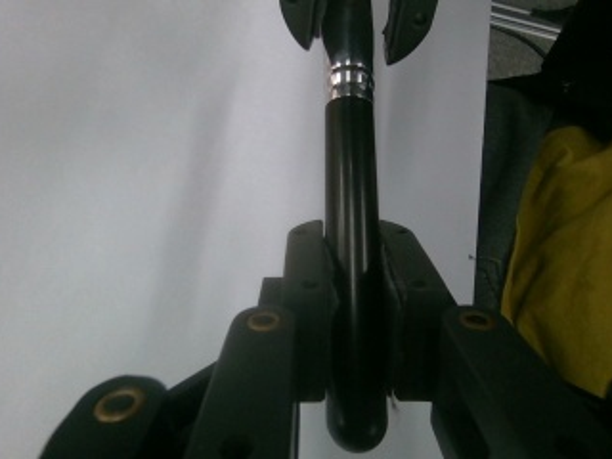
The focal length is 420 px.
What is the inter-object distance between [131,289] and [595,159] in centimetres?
28.0

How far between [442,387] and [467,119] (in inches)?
6.50

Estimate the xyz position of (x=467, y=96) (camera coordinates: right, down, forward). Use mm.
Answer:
(81, -67, 207)

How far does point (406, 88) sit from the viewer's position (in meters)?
0.204

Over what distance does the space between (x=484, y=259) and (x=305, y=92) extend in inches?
5.91

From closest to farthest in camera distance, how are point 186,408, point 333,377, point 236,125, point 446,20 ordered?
point 186,408 → point 333,377 → point 236,125 → point 446,20

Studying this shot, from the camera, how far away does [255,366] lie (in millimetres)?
60

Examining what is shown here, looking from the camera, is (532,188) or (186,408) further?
(532,188)

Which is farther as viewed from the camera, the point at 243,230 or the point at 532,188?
the point at 532,188

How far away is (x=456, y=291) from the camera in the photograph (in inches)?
6.78

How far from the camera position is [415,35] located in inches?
4.09

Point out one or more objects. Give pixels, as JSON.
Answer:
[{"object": "silver band", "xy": [352, 79]}]

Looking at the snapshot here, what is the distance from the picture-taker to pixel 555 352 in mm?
235

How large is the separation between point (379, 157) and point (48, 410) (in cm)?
16.0

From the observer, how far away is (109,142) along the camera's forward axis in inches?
6.86

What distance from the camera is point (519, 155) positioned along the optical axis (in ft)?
0.969

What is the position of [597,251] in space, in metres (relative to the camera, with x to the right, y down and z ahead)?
(0.167, 0.013, 0.235)

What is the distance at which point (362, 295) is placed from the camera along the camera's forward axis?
90mm
